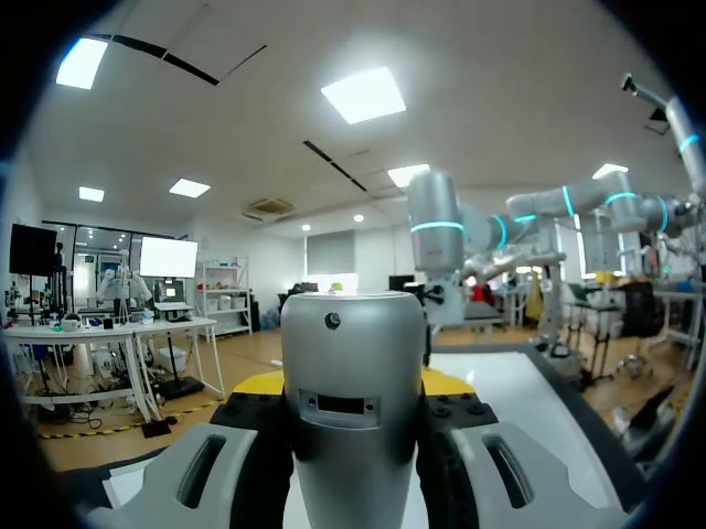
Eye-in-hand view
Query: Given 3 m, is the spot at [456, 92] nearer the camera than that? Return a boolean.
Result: True
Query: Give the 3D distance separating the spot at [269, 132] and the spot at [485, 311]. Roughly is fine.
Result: 2.8 m.
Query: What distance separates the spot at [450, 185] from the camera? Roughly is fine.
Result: 0.4 m.
